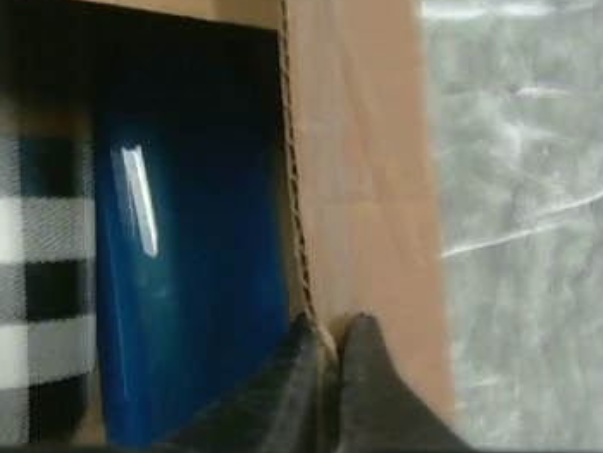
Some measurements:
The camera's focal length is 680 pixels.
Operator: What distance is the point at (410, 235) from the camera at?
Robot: 16.0 cm
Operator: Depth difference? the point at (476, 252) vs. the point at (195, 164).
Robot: 13.0 cm
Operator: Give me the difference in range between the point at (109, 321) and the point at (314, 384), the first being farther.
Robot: 6.2 cm
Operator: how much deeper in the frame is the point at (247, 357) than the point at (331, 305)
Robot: 3.7 cm
